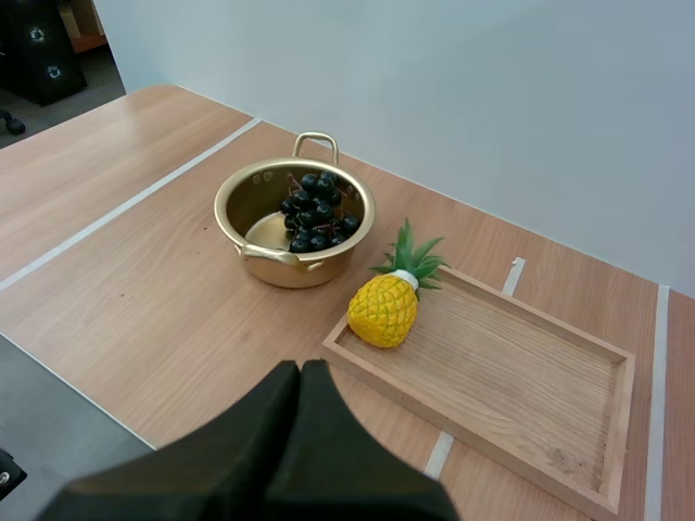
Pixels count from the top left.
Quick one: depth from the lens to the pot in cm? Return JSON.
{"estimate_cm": 46.7}
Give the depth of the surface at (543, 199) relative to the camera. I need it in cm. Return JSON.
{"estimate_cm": 51.7}
